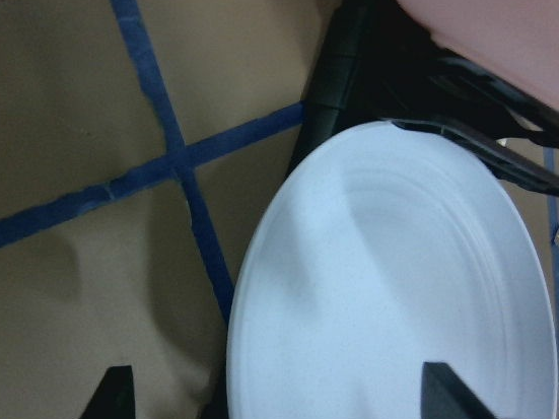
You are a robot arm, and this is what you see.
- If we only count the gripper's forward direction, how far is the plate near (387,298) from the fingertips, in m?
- about 0.075m
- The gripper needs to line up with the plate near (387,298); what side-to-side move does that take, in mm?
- right by 62mm
